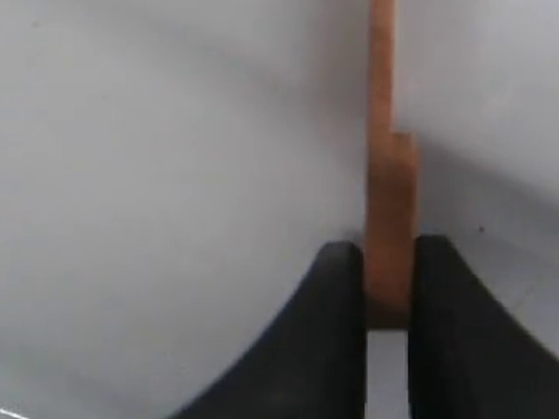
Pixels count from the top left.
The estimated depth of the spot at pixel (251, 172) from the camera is 5 inches.
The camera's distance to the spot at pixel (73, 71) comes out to 5 inches.
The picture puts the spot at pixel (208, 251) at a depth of 5 inches.
